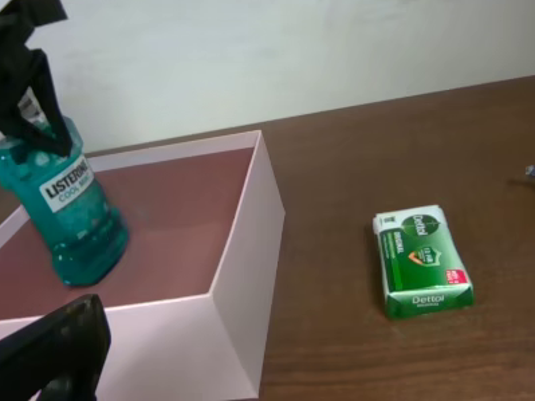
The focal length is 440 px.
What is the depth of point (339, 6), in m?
0.57
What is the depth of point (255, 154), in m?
0.35
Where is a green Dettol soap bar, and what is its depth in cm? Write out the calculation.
Pixel: (425, 278)
Edges: (382, 267), (457, 255)
Apparent size = sqrt((457 - 382)**2 + (267 - 255)**2) = 76 px
Actual size ~ 5.2 cm
Distance = focal length * actual size / apparent size = 440 * 5.2 / 76 = 30.1 cm
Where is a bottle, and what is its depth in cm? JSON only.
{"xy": [50, 180], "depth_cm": 33.0}
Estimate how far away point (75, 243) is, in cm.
35.5
